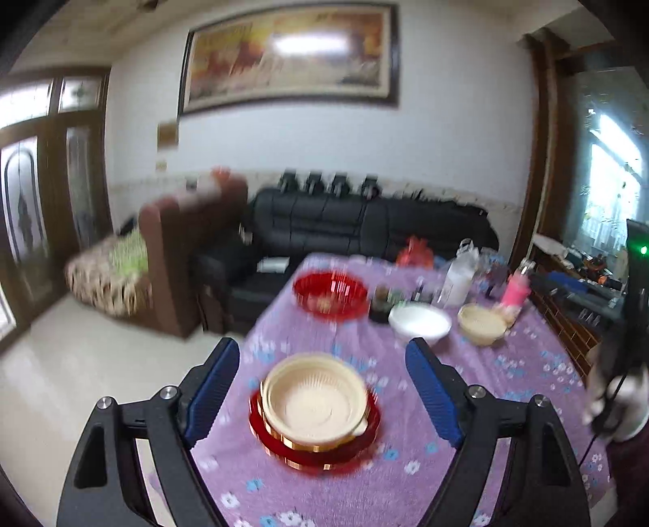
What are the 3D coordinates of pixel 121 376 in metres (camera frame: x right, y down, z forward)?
(-1.260, 0.651, 1.080)

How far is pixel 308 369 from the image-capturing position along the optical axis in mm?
365

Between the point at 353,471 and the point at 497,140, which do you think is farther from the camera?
the point at 497,140

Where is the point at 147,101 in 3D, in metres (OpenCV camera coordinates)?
(-1.823, -1.783, 1.631)

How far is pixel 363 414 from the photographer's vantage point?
0.908ft

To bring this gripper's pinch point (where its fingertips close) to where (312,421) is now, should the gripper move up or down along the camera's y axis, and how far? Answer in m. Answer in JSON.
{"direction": "down", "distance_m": 0.169}

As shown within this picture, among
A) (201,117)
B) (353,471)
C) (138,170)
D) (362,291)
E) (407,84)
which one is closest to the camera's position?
(353,471)

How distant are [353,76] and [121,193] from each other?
276.5cm

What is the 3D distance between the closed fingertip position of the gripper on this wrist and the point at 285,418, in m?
0.233

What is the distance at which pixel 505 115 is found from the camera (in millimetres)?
1272

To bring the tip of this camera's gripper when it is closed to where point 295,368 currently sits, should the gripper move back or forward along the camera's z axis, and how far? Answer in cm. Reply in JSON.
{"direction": "forward", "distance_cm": 22.2}

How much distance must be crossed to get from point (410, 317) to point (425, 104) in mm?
1655

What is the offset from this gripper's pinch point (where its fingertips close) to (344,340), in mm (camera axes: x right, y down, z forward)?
(50, 118, 413)

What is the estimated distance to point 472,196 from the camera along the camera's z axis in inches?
64.25

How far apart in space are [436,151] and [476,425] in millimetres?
1931

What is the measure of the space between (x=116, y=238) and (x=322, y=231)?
2138mm

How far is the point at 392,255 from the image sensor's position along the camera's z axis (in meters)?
1.615

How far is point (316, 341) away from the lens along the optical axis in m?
0.533

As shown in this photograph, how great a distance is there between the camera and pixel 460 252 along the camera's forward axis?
1429 mm

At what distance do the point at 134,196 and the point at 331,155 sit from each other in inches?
87.63

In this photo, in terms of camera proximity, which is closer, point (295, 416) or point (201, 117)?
point (295, 416)

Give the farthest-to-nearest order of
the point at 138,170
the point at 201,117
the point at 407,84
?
the point at 138,170 → the point at 201,117 → the point at 407,84

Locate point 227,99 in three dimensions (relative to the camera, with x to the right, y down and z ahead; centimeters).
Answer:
(-79.5, -144.5, 159.5)

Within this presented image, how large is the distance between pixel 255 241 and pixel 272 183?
52.3cm

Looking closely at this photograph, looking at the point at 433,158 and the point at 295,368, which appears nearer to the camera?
the point at 295,368

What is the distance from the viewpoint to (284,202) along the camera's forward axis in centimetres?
169.2

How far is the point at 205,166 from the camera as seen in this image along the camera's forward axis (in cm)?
189.8
